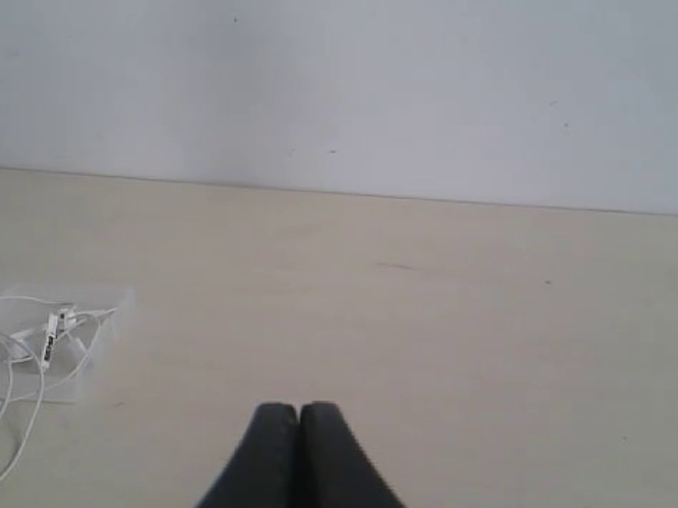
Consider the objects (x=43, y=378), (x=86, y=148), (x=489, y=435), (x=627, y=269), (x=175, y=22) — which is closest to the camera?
(x=489, y=435)

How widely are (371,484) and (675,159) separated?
0.634 meters

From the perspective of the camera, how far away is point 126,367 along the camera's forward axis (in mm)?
455

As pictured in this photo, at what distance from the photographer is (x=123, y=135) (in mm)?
721

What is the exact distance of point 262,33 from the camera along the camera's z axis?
2.121ft

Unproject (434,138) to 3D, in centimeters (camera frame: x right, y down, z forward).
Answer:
(8.8, -10.8, 66.7)

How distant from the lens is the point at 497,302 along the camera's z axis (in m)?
0.535

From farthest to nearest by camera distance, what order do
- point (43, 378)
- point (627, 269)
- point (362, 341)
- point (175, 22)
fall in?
point (175, 22) → point (627, 269) → point (362, 341) → point (43, 378)

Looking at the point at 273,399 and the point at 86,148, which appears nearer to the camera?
the point at 273,399

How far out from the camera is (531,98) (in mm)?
635

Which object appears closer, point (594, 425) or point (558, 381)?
point (594, 425)

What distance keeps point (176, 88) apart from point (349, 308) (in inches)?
12.21

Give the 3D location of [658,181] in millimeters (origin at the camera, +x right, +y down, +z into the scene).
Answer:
(284, -65, 654)

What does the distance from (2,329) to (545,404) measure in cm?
36.7

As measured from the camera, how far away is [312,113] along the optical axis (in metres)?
0.676

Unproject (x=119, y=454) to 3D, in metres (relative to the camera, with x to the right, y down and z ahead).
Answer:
(-0.122, 0.112, 0.387)

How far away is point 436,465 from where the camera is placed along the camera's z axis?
0.388m

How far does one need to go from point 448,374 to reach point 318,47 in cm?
33.5

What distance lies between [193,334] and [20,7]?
406 millimetres

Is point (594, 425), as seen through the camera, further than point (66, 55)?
No

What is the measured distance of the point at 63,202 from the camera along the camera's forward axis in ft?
2.229

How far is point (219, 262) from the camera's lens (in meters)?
0.581
